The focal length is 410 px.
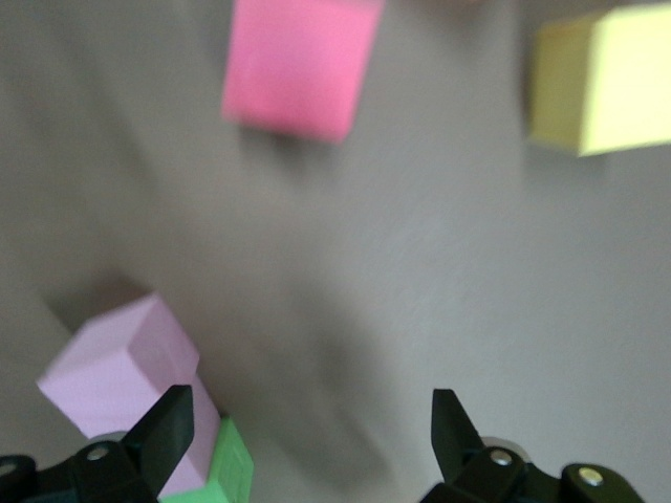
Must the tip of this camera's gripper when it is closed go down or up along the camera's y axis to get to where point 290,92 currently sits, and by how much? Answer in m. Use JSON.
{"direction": "up", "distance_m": 0.139}

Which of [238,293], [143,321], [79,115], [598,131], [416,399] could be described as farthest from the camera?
[416,399]

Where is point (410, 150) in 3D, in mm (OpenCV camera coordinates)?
(47, -69, 264)

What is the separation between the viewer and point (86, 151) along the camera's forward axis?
0.811 feet

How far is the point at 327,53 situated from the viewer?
184 millimetres

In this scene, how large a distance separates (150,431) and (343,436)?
0.277 m

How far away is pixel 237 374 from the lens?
326mm

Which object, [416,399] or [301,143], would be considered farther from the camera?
[416,399]

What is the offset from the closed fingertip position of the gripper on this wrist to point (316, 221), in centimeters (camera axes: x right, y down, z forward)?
(-0.5, -8.6, 11.4)

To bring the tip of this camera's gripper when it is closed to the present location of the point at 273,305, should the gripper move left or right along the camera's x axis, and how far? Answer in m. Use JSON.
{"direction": "left", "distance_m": 0.038}

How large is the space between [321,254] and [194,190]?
3.73 inches

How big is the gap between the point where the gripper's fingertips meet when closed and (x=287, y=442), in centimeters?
22.6

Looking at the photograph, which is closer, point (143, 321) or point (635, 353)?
point (143, 321)

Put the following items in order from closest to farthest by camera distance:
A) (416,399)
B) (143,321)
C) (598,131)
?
1. (598,131)
2. (143,321)
3. (416,399)

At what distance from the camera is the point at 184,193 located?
263 millimetres

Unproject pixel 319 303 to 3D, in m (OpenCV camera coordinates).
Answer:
(-0.015, 0.035, 0.305)

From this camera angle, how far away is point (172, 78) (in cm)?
23.5

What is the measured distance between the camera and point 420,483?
0.402 metres

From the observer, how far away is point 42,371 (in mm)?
309

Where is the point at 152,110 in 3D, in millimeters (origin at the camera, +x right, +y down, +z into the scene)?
(-111, -87, 241)

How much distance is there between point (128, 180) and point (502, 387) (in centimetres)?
33.9

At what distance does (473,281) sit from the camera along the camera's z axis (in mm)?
309

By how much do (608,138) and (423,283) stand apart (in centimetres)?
14.8

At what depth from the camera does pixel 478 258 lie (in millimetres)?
301

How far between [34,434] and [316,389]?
23.5cm

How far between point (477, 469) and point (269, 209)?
0.681 ft

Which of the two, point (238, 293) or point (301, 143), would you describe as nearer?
point (301, 143)
